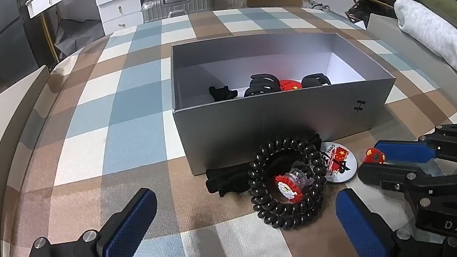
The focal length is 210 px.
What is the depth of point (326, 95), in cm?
13.3
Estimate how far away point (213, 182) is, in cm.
13.3
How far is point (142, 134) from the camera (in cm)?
18.1
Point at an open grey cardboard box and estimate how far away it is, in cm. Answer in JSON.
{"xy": [279, 117], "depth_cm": 13.4}
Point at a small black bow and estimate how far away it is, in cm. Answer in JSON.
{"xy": [223, 93], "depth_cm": 20.5}
